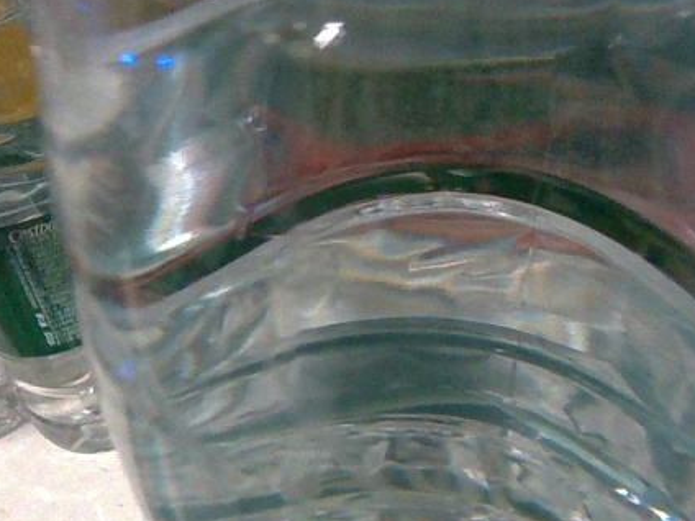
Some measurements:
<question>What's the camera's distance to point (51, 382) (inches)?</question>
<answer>Approx. 9.7 inches</answer>
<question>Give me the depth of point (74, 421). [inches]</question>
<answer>Approx. 10.3 inches</answer>
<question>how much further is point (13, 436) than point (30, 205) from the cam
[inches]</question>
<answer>Approx. 2.8 inches</answer>
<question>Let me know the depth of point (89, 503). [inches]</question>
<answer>Approx. 10.0 inches</answer>
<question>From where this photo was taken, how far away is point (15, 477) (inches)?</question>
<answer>Approx. 10.6 inches</answer>
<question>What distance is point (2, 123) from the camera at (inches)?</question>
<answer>Approx. 8.2 inches</answer>
